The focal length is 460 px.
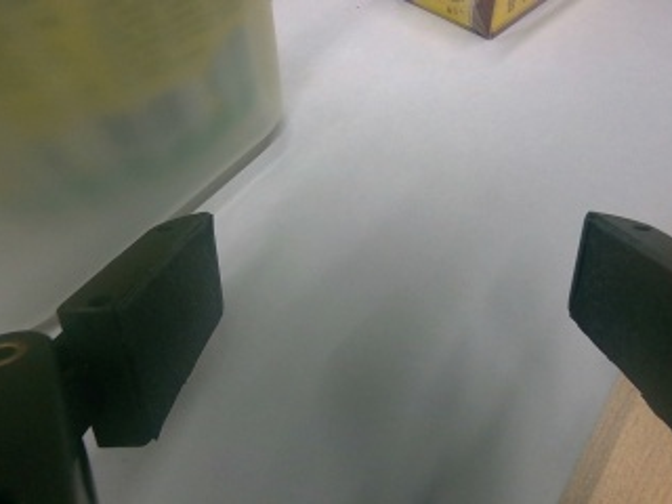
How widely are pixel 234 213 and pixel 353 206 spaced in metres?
0.042

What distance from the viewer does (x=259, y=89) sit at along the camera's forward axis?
0.159 meters

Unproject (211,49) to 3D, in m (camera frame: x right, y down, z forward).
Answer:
(-0.036, -0.058, 0.133)

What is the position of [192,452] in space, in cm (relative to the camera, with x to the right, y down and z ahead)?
(-3.7, 5.1, 11.9)

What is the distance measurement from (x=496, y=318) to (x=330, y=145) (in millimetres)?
90

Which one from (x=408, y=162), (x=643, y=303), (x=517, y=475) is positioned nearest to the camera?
(x=643, y=303)

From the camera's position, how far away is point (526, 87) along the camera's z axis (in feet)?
0.608

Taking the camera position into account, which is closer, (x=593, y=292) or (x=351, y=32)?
(x=593, y=292)

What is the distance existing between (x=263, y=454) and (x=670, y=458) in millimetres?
102

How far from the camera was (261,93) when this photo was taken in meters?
0.161

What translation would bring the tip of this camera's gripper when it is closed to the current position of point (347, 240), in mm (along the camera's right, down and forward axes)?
(-8, 1, 44)

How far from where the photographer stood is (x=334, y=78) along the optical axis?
20.0 cm

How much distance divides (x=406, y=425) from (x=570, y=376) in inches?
1.82

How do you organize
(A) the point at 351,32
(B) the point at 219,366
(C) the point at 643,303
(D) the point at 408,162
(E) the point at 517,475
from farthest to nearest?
(A) the point at 351,32 > (D) the point at 408,162 > (B) the point at 219,366 > (E) the point at 517,475 > (C) the point at 643,303

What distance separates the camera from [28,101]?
104 millimetres

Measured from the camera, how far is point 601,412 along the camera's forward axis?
11.3 centimetres

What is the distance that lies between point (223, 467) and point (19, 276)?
0.248ft

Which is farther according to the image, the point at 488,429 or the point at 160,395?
the point at 488,429

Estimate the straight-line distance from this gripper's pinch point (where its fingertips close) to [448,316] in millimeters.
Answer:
40

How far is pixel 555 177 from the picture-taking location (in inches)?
6.19

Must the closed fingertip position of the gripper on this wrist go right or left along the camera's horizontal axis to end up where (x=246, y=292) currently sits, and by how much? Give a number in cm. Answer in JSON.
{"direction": "left", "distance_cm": 3.9}

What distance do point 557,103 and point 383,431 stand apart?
145mm

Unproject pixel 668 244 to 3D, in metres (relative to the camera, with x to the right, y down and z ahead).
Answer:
(0.060, -0.001, 0.078)

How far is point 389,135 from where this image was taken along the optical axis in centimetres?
17.7

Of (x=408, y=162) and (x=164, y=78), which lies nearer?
(x=164, y=78)

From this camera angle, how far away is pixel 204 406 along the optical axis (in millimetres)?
125

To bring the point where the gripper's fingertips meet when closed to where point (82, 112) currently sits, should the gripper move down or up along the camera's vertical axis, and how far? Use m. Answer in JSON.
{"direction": "up", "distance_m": 0.030}
